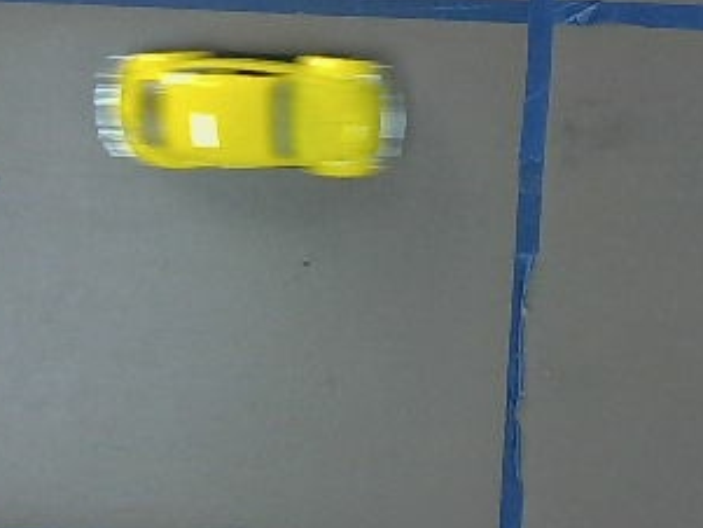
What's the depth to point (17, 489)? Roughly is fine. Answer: 51 centimeters
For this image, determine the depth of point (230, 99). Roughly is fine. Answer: 43 centimeters
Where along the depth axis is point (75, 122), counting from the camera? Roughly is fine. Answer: 46 centimeters
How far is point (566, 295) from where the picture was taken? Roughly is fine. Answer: 46 centimeters
